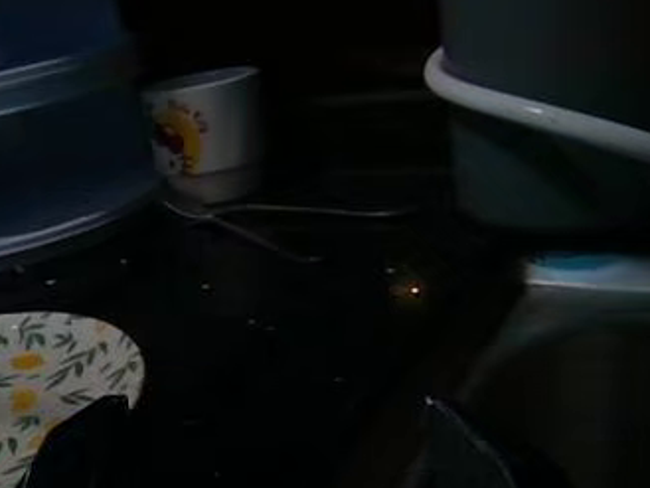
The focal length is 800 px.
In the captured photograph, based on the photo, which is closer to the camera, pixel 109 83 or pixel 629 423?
pixel 629 423

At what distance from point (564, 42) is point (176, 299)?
21.1 cm

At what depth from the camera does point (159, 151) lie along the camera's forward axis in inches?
21.15

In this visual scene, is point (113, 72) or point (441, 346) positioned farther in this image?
point (113, 72)

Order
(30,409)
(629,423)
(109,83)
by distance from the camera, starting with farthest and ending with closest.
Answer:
(109,83) → (629,423) → (30,409)

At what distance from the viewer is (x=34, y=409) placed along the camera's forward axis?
300 millimetres

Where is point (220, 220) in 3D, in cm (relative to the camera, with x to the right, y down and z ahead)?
(-6.5, -1.6, 49.4)

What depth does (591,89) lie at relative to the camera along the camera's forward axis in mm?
371

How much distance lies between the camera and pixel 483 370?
34.4 centimetres

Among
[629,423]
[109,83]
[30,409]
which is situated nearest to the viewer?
[30,409]

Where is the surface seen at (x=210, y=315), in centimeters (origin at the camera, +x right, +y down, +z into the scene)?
(-5.4, 3.2, 37.3)

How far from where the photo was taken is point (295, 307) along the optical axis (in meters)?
0.36

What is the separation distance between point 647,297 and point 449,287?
86 millimetres

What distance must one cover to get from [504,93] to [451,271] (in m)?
0.08

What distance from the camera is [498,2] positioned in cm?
37.2

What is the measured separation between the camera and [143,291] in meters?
0.41

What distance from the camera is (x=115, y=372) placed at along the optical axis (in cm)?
31.5

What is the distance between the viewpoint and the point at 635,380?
369 mm

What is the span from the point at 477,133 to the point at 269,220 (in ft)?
0.45

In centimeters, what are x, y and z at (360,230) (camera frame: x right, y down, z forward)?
(1.8, -0.8, 44.6)

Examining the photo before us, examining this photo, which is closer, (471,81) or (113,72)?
(471,81)

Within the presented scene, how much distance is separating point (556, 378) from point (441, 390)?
2.91 inches

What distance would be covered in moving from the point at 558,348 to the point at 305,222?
16.8 cm
